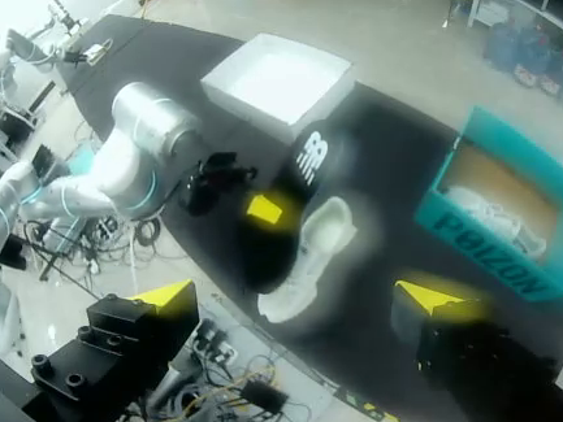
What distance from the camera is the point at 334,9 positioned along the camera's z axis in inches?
86.57

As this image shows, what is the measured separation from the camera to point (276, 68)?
84.2cm

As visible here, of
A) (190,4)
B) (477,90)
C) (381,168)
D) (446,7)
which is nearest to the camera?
(381,168)

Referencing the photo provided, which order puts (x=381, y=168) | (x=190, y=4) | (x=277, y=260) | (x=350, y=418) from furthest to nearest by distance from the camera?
(x=190, y=4), (x=350, y=418), (x=381, y=168), (x=277, y=260)

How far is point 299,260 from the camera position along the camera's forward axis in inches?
19.23

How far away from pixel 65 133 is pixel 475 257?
11.768ft

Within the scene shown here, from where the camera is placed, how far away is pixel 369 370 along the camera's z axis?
0.493 metres

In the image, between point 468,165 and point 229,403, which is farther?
point 229,403

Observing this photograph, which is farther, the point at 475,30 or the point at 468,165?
the point at 475,30

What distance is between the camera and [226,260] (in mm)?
646

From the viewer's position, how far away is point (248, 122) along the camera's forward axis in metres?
0.782

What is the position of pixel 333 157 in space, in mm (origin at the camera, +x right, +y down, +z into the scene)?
(60, -61, 309)

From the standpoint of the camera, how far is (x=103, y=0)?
2653mm

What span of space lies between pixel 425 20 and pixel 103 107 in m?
2.812

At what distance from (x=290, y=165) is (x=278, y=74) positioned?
2.065ft

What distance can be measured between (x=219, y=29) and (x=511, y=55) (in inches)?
113.00

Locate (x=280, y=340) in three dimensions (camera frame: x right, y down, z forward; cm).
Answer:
(-0.6, 28.6, 55.6)

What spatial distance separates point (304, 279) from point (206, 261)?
0.270 meters

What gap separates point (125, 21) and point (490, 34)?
9.570ft

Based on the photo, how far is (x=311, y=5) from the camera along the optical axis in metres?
2.293

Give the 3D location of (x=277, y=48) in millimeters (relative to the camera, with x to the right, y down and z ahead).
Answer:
(-20, -553, 823)

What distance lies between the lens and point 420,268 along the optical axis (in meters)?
0.545

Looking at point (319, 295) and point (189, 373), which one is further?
point (189, 373)
